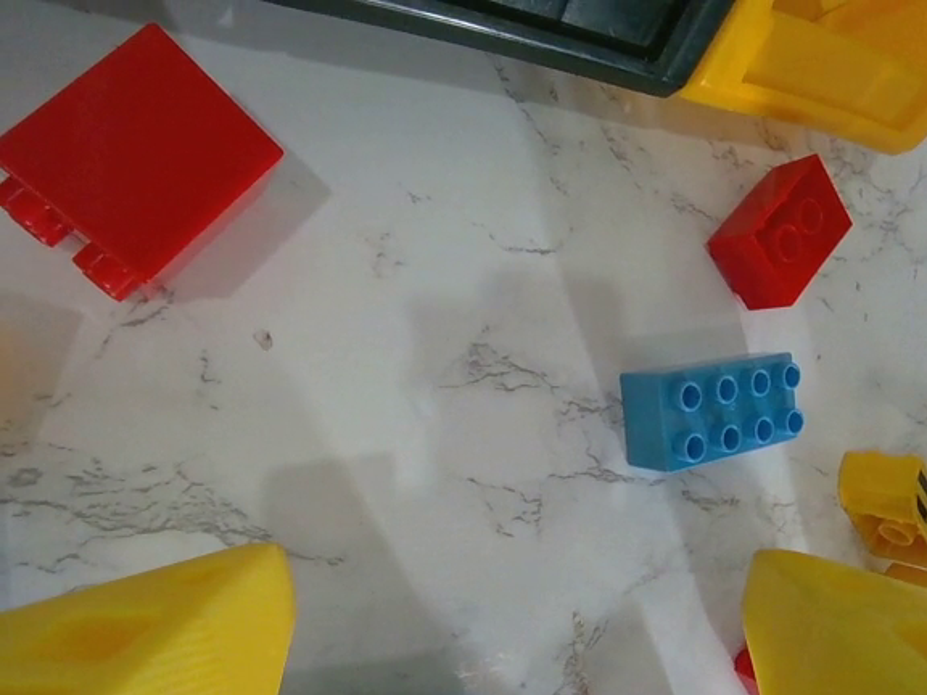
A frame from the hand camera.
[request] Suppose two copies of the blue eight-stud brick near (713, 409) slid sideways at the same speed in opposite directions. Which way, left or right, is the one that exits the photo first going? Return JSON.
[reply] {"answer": "right"}
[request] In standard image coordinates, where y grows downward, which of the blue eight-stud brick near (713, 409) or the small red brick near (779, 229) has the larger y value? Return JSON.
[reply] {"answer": "the blue eight-stud brick"}
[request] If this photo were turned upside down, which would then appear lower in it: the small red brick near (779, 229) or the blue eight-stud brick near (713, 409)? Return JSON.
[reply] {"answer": "the small red brick"}
